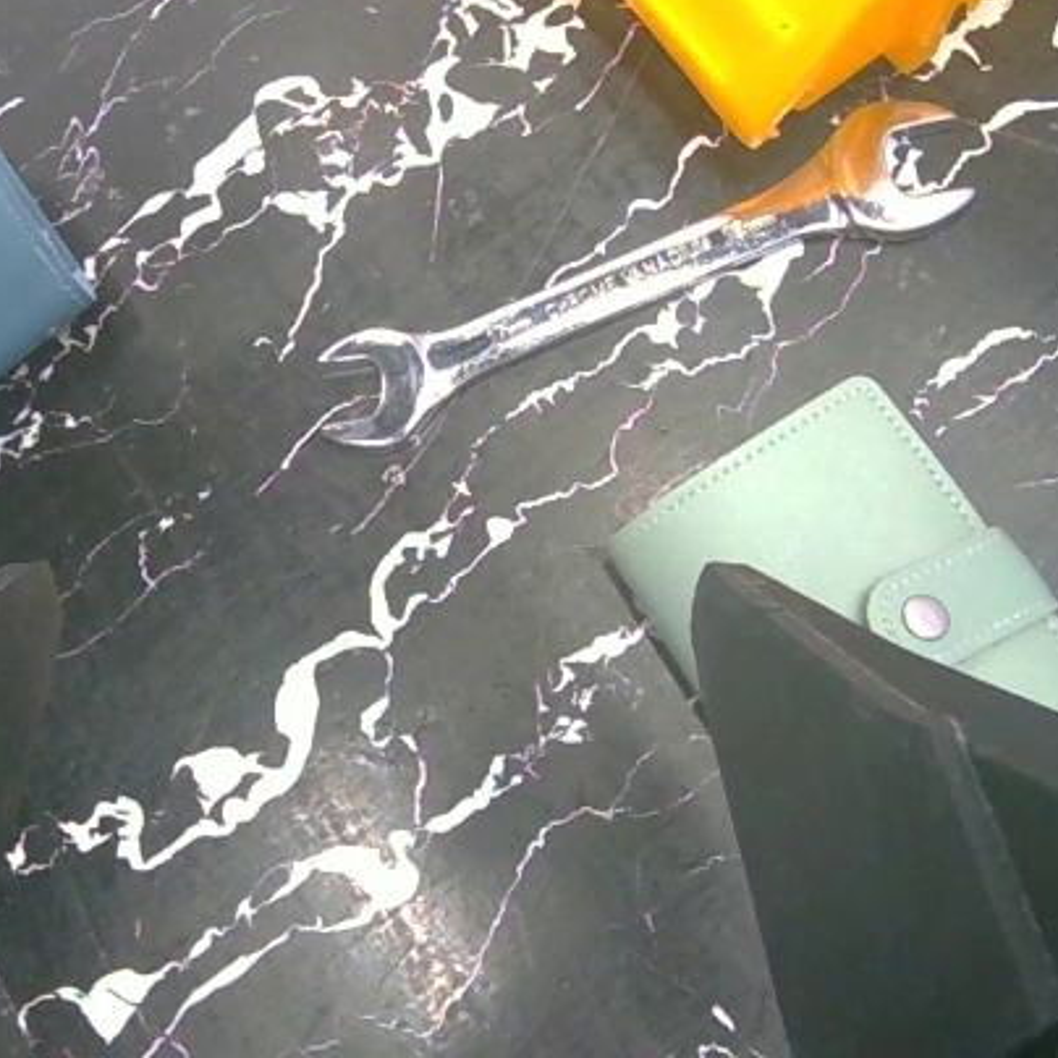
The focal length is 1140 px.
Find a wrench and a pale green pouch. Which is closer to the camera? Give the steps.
Wrench: pixel (637, 276), depth ≈ 30.4 cm
Pale green pouch: pixel (820, 522), depth ≈ 25.2 cm
Comparison: 25.2 < 30.4
Closer: pale green pouch
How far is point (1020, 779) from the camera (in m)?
0.075
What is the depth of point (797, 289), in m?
0.297
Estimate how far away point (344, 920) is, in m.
0.280
